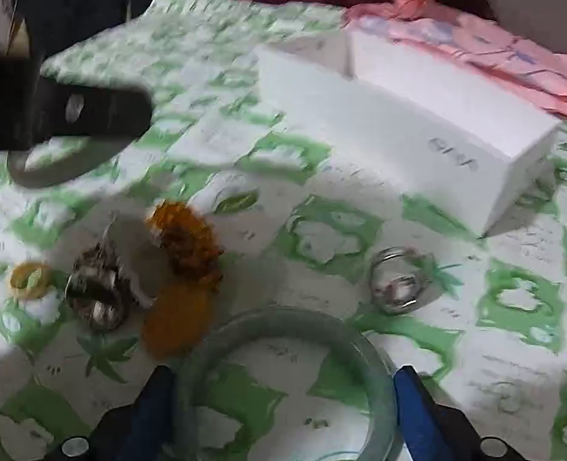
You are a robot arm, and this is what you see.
1. Estimate the camera's range to the spot at x=493, y=340.
A) 0.13 metres B) 0.09 metres C) 0.25 metres D) 0.18 metres
A
2. Tell me the distance between the camera and the spot at x=382, y=55.
A) 0.15 metres B) 0.08 metres C) 0.27 metres
C
3. how far away is the spot at x=134, y=424 from the camera in this shot
A) 0.08 metres B) 0.04 metres
A
